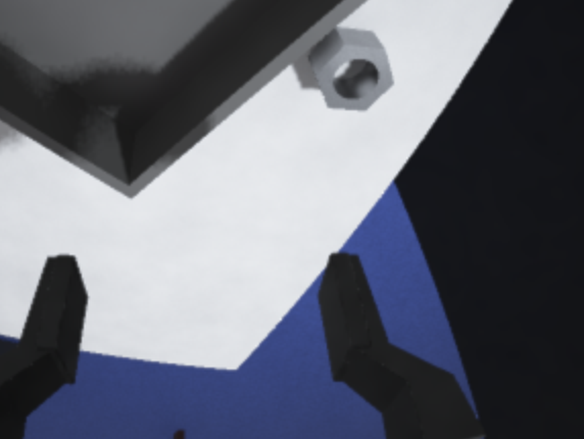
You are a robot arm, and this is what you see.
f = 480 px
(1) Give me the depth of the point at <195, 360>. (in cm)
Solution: 41.6 cm
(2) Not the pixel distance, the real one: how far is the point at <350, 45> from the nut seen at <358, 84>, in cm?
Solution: 2.9 cm
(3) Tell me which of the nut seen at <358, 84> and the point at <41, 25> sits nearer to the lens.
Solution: The point at <41, 25>
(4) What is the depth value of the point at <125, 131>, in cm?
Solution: 21.1 cm
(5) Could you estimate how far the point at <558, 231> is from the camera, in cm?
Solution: 49.5 cm
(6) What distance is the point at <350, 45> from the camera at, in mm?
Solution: 187 mm
